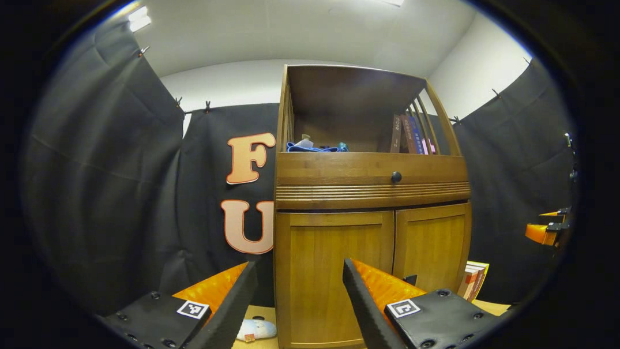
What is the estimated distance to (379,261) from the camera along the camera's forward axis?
1.207 feet

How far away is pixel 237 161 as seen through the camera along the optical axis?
0.967 metres

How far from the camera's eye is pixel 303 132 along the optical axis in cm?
88.7

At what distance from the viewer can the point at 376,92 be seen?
728mm

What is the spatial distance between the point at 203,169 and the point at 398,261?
1048 mm

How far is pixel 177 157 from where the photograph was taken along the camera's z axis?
86.9cm

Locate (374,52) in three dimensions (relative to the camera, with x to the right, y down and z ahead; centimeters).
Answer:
(83.3, -174.0, 173.2)

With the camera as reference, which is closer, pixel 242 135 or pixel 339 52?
pixel 242 135

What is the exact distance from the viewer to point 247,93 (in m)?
1.662

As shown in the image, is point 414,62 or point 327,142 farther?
point 414,62

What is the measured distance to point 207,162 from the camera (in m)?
0.958

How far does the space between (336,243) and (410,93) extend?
78.0 cm

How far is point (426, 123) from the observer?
668 mm

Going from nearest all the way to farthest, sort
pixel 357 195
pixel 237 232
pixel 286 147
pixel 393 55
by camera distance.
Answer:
pixel 357 195 < pixel 286 147 < pixel 237 232 < pixel 393 55

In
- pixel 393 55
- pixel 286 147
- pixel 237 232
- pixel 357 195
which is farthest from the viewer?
pixel 393 55

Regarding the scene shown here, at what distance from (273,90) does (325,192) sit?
1.692m

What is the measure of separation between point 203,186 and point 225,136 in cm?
36.5

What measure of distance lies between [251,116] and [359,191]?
3.129ft

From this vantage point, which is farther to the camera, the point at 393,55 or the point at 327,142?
the point at 393,55

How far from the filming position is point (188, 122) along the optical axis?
101.8cm

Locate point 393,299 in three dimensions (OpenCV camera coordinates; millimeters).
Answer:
(50, 81, 75)

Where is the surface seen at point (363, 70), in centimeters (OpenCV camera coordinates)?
(22.4, -47.9, 61.5)

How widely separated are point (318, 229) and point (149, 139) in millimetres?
878
